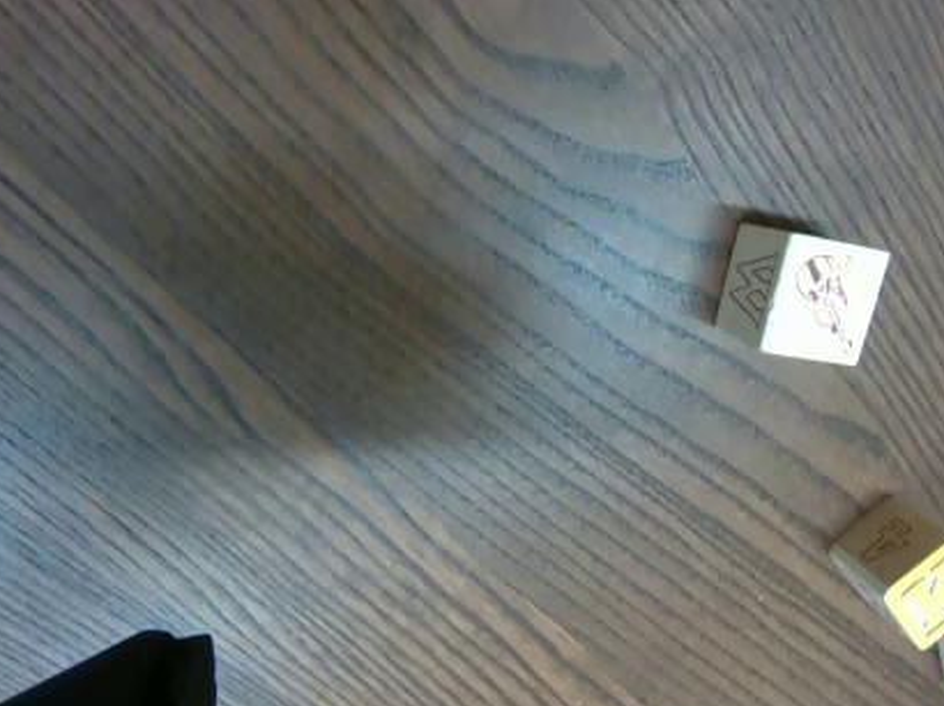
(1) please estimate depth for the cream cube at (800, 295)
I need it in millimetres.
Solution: 190 millimetres
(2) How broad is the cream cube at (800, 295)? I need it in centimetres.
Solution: 3.9 centimetres
